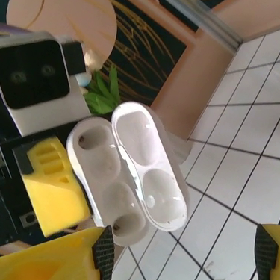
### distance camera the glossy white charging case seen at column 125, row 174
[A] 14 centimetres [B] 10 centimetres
A

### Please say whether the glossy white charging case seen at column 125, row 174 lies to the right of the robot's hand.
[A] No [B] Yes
A

